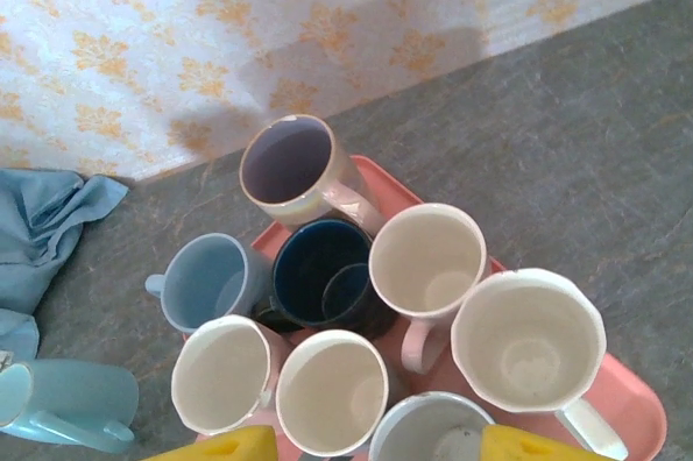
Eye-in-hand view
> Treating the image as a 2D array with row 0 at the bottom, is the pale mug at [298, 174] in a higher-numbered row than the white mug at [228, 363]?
yes
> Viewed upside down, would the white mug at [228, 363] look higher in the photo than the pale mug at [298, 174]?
yes
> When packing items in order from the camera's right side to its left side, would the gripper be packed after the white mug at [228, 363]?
no
